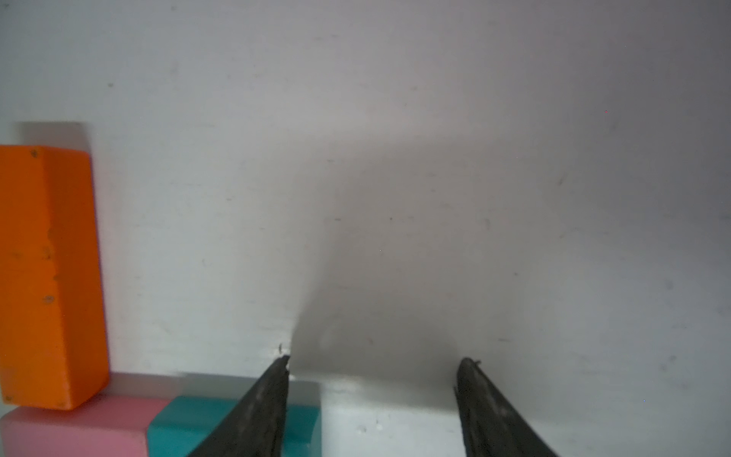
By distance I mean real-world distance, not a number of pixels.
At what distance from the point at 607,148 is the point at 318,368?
0.122 meters

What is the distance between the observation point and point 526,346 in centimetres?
9.2

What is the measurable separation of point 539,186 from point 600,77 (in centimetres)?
3.5

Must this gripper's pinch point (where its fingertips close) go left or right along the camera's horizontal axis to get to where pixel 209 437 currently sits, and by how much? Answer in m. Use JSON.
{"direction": "left", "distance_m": 0.044}

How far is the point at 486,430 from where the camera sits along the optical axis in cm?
7.9

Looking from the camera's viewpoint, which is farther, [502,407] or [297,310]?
[297,310]

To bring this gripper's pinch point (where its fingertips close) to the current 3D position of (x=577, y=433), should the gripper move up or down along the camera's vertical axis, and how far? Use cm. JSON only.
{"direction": "down", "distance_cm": 2.1}

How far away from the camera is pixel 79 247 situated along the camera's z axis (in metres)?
0.089

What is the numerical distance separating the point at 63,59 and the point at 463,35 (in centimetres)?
13.5

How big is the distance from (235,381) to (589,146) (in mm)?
149

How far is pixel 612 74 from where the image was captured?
80 millimetres

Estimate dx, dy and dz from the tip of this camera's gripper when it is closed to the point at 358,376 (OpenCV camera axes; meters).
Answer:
(-0.007, 0.002, 0.003)

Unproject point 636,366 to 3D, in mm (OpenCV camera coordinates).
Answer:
(96, 46, 91)

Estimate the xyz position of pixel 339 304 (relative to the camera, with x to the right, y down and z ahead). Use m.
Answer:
(-0.009, 0.026, 0.095)

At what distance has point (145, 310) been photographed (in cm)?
9.8

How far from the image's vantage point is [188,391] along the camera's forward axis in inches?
4.01

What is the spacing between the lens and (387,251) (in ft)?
0.299

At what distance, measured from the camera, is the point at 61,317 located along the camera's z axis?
0.087 metres

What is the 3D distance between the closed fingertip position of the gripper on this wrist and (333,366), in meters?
0.017

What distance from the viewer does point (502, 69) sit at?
0.082 meters

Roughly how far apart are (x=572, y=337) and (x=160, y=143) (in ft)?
0.521

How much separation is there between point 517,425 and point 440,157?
0.074 meters

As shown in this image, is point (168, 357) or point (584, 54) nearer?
point (584, 54)

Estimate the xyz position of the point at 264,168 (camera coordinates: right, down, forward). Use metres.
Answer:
(-0.035, -0.019, 0.089)
